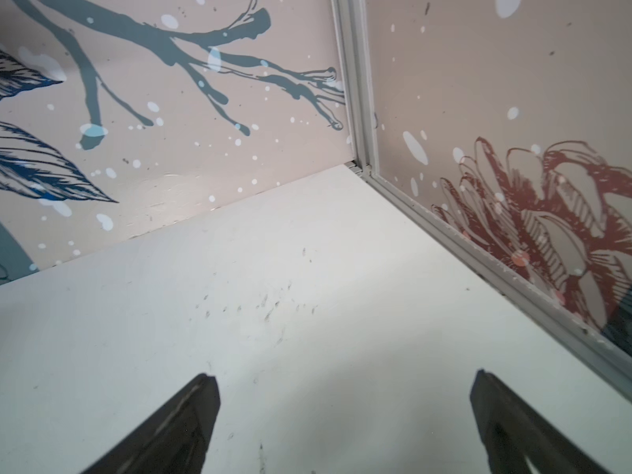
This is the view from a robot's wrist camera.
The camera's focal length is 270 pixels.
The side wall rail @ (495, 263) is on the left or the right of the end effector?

Right.

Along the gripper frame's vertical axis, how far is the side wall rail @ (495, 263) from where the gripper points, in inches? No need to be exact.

Down by 3 inches.

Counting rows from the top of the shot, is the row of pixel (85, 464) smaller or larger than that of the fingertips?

Larger.

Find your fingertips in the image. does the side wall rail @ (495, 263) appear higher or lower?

Higher.

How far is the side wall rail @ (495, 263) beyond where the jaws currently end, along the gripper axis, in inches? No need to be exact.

~8 inches.

